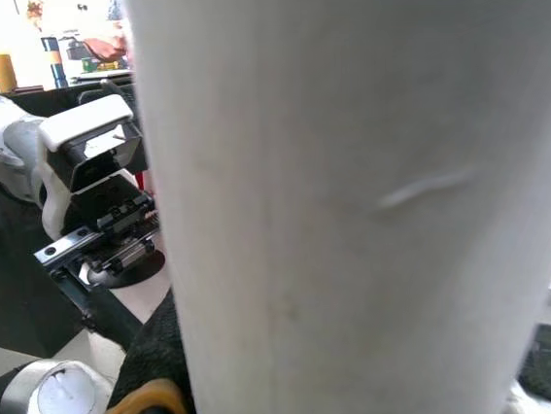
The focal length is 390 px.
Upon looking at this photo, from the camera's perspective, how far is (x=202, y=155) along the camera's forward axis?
51mm

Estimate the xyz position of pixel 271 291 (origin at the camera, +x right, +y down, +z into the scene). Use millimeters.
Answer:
(-1, 11, 53)

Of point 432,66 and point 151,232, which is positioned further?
point 151,232

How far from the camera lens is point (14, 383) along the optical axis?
1.077 ft

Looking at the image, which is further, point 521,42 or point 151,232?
point 151,232

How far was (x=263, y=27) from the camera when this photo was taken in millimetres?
43

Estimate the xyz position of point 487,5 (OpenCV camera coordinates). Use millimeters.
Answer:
(22, -21, 41)

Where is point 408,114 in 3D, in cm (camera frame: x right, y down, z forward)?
(1.5, -1.0, 4.4)

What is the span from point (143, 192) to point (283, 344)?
0.19m

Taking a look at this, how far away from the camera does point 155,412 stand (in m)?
0.06

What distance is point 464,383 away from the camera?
58 mm

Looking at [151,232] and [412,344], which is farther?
[151,232]

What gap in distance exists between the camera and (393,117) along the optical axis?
4.4cm

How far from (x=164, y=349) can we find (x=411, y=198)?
0.155 ft

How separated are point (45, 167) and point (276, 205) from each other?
19.1 cm

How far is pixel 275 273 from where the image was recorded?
5.2 centimetres

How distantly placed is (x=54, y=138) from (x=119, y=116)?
0.03 meters

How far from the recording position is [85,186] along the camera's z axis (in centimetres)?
20.3

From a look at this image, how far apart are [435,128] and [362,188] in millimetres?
10

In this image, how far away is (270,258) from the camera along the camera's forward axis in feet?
0.17

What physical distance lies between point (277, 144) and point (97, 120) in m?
0.17
